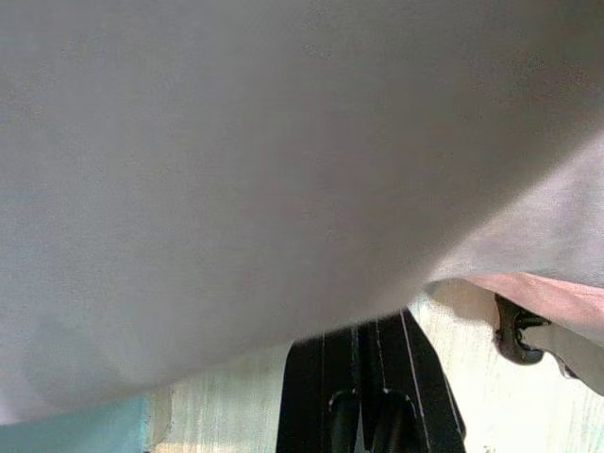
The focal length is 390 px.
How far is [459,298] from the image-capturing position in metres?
0.594

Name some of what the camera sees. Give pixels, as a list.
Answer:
- pillow fabric [284, 160]

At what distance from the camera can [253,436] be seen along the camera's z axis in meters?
0.627

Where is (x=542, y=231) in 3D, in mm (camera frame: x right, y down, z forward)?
(43, 1, 70)

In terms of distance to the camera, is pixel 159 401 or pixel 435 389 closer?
pixel 435 389

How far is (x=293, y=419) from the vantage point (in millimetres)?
65

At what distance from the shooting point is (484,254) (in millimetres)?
73

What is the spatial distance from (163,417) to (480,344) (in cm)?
51.8

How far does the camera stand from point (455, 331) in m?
0.592

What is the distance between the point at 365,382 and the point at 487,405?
636 millimetres

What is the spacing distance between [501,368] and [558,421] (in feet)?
0.391

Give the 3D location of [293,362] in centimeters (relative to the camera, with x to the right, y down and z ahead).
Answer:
(-0.3, 2.5, 7.0)

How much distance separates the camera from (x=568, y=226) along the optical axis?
6.8 cm

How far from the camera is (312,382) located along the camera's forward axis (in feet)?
0.219

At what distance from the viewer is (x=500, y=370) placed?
0.587 meters

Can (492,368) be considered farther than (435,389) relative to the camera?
Yes
